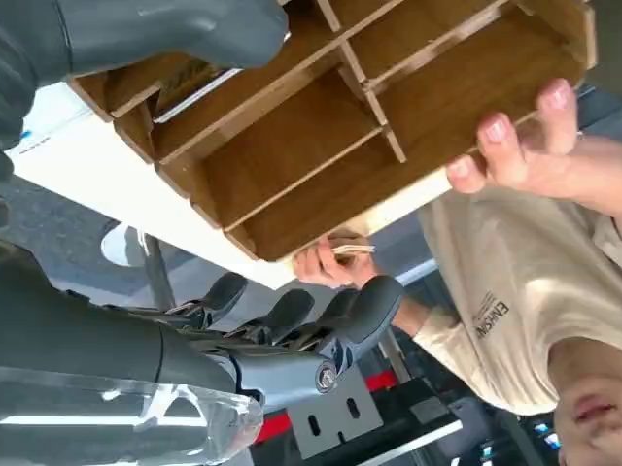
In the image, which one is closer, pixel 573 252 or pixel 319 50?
pixel 319 50

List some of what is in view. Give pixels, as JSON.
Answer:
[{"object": "pale strip", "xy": [194, 96]}]

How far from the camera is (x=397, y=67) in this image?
7.66 inches

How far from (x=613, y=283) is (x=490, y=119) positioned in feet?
1.863

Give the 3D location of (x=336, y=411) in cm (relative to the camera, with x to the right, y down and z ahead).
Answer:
(5.7, 40.7, 95.8)

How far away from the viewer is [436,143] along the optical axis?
0.226 m

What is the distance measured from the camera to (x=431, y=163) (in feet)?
0.733

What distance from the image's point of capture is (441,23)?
7.66 inches

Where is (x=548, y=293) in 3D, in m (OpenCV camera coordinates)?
(0.376, 0.097, 0.680)

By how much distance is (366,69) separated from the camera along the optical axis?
0.198 metres

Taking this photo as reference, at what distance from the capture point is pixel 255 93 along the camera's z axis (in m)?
0.188

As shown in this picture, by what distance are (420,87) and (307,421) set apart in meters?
0.884

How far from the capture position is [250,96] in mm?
188

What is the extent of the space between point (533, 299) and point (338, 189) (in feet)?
1.909

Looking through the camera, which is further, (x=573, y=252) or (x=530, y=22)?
(x=573, y=252)

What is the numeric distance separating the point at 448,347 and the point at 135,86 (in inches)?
29.63

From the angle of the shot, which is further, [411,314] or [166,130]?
[411,314]

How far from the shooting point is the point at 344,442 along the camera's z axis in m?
0.915
